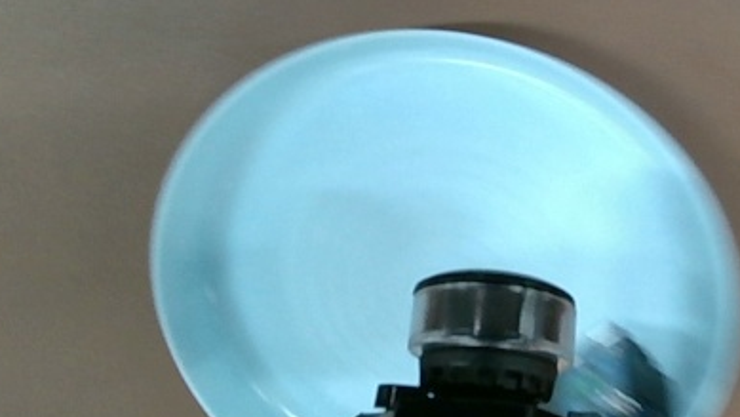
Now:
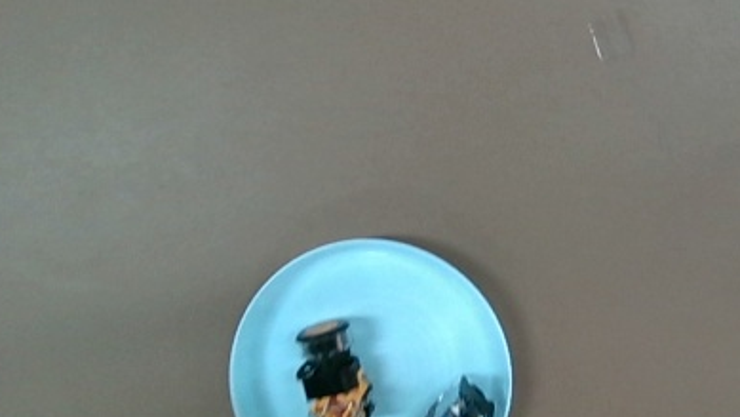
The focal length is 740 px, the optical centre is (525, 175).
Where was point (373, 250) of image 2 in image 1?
[466, 53]
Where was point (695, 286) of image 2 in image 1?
out of view
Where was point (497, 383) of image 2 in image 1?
[684, 346]
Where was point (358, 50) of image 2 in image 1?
out of view
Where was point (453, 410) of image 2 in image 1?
[603, 408]
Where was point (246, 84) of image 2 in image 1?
out of view
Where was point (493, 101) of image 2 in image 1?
out of view
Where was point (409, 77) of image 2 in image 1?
out of view
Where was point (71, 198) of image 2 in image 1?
out of view
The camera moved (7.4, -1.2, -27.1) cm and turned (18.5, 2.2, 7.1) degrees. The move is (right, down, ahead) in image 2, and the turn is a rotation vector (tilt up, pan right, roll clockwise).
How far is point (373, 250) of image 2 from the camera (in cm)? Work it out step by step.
Same point in image 1: (466, 53)
Lens distortion: small
Without the rotation = (466, 53) rotated by (-18.5, -2.2, -7.1) degrees = (437, 304)
Shift in x = 437 - 373 = 64 px
Pixels from centre = 437 - 525 = -88 px
Depth = (focal length × move right - pixels from centre × move ahead) / shift = (740 × 7.4 - (-88) × (-27.1)) / 64 = (5476 - 2384.8) / 64 = 3091.2 / 64 = 48.3 cm
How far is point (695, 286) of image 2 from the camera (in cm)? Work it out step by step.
Same point in image 1: out of view, so can't triangulate
Estimated depth ≈ 48.6 cm
